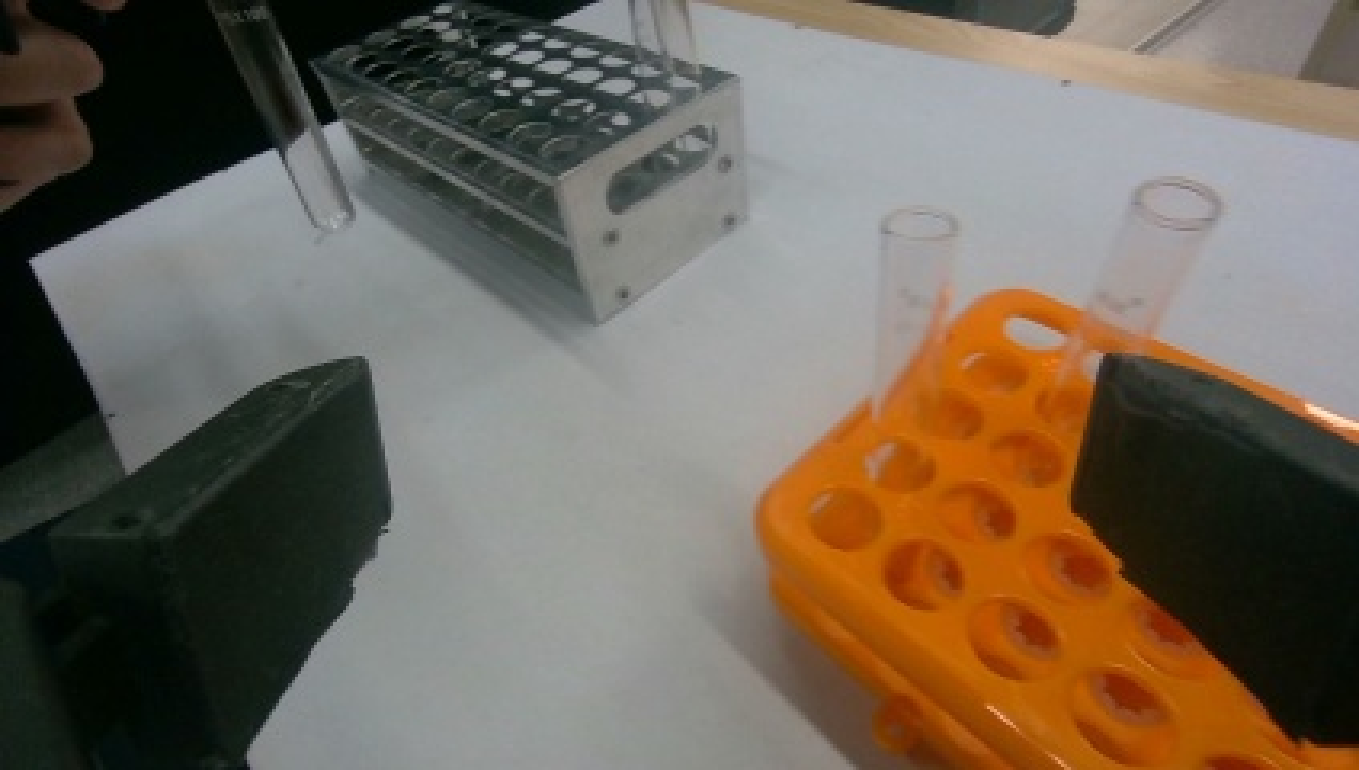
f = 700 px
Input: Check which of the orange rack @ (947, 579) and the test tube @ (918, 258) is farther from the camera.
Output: Farther: the orange rack
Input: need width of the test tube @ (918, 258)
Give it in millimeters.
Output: Roughly 14 millimeters.
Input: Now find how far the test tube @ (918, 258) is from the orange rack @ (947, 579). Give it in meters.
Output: The distance is about 0.076 meters.
